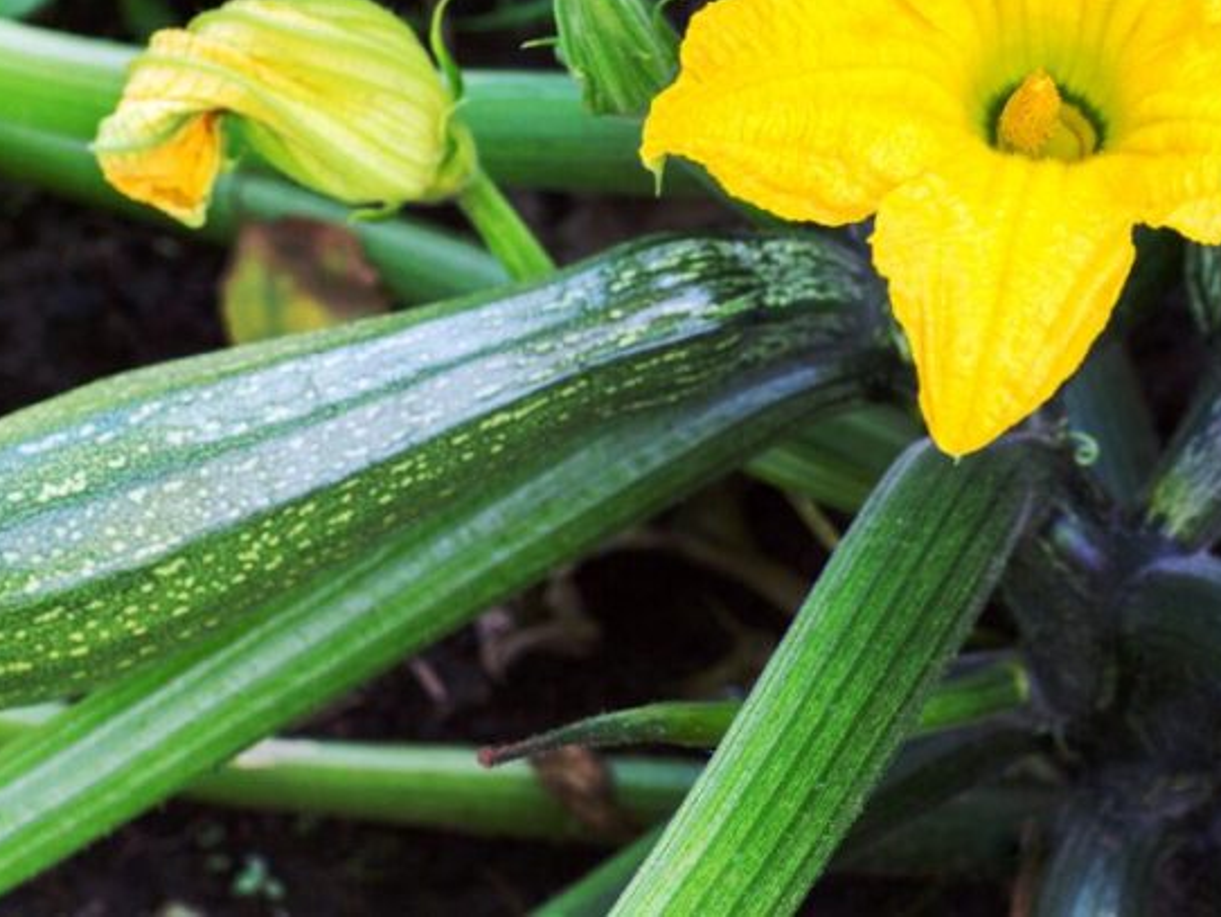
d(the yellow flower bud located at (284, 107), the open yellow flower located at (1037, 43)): 14.5 cm
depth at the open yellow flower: 69.9 cm
